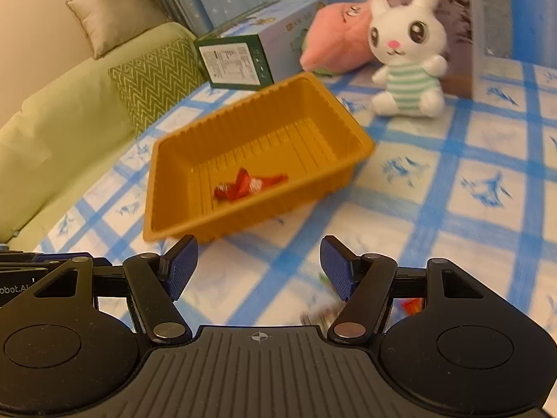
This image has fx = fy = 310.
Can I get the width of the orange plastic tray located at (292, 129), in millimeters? 273 millimeters
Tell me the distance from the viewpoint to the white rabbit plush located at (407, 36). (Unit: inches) 13 inches
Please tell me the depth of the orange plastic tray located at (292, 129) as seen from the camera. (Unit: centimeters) 48 centimeters
